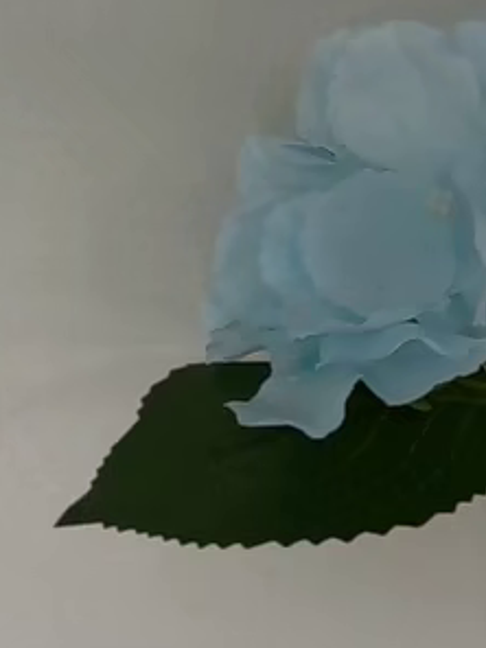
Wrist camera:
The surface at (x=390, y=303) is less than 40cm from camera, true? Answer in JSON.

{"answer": true}

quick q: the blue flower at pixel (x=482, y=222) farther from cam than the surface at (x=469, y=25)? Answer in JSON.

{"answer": false}

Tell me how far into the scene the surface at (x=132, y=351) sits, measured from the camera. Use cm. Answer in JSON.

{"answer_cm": 25.0}

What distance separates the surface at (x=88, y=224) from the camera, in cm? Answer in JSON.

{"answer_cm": 23.0}

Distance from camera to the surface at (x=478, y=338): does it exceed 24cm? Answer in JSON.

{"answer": false}

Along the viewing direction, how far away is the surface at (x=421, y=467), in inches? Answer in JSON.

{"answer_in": 7.1}

